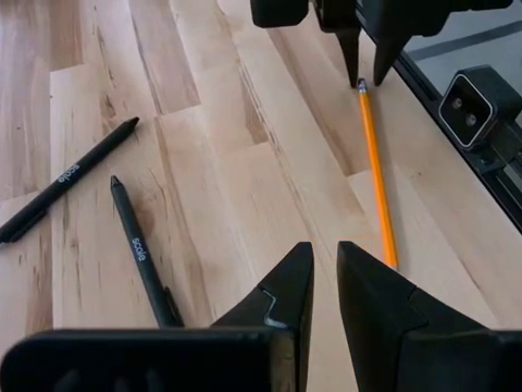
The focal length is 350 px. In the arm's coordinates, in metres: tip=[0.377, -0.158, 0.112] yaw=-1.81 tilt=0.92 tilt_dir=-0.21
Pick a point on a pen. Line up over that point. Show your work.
Pen: at (61, 182)
Going straight down, the gripper lands at: (325, 341)
Error right in the image ~ -0.199 m
Error up in the image ~ 0.114 m
Image right, in the arm's axes = (cos(yaw), sin(yaw)) = (cos(-1.81), sin(-1.81)) = (-0.237, -0.972)
Image up, in the arm's axes = (-sin(yaw), cos(yaw)) = (0.972, -0.237)
Move = error right * image right + error up * image up = -0.199 * (-0.237, -0.972) + 0.114 * (0.972, -0.237) = (0.158, 0.166) m
Goal = tip + move = (0.377, -0.158) + (0.158, 0.166) = (0.535, 0.008) m
Distance to move = sqrt(0.158**2 + 0.166**2) = 0.229 m
Already lined up (within 0.02 m)? 0.229 >= 0.02, so no
